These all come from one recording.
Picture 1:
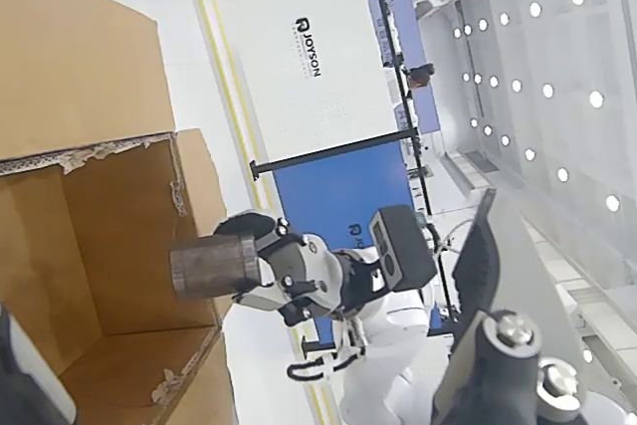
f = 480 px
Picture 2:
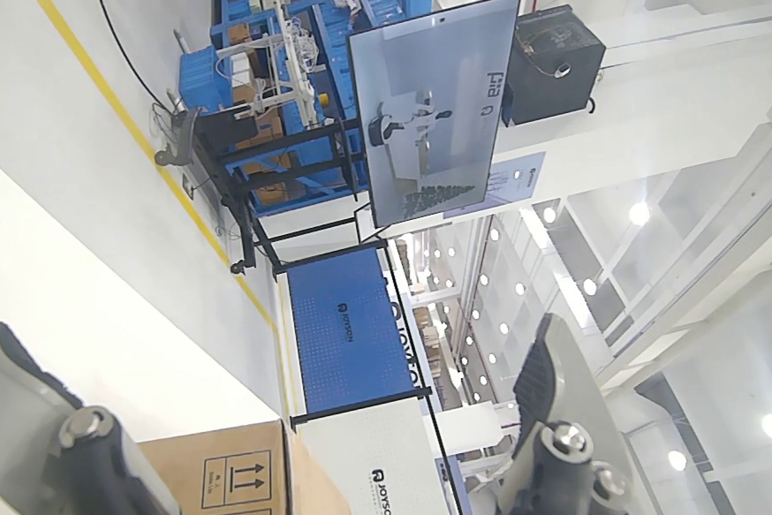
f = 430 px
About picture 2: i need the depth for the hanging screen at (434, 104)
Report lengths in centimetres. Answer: 233.7cm
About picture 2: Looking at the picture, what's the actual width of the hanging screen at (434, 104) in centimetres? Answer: 82.4cm
